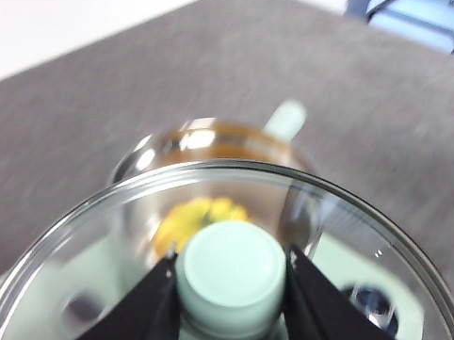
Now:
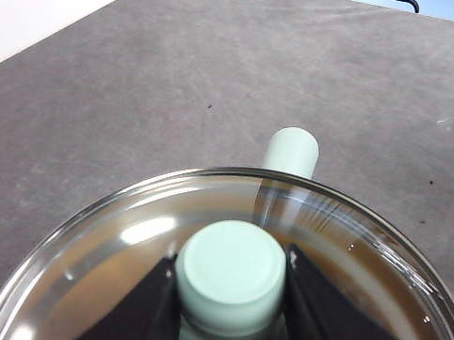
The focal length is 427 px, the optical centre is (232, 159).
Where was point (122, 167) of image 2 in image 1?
[179, 122]
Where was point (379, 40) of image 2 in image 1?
[391, 62]
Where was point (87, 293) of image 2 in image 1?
[165, 153]
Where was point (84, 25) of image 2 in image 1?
[163, 19]
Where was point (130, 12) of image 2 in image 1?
[200, 14]
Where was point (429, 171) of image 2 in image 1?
[396, 161]
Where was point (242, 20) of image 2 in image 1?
[286, 31]
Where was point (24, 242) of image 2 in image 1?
[110, 157]
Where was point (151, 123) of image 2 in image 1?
[202, 97]
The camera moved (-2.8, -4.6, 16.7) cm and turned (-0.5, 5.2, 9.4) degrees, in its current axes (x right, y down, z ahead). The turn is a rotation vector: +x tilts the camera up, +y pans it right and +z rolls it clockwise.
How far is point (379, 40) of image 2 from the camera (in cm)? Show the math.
In image 1: (391, 62)
Lens distortion: small
Without the rotation = (391, 62) rotated by (0.5, -5.2, -9.4) degrees = (331, 40)
Shift in x = 331 - 379 = -48 px
Pixels from centre = 331 - 232 = 99 px
Depth = (focal length * move right - pixels from centre * move ahead) / shift = (427 * (-2.8) - 99 * 16.7) / (-48) = (-1195.6 - 1653.3) / (-48) = -2848.9 / (-48) = 59.4 cm
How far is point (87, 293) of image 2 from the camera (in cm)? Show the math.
In image 1: (165, 153)
Lens distortion: small
Without the rotation = (165, 153) rotated by (0.5, -5.2, -9.4) degrees = (124, 164)
Shift in y = 164 - 293 = -129 px
Pixels from centre = 164 - 159 = 5 px
Depth = (focal length * move down - pixels from centre * move ahead) / shift = (427 * (-4.6) - 5 * 16.7) / (-129) = (-1964.2 - 83.5) / (-129) = -2047.7 / (-129) = 15.9 cm
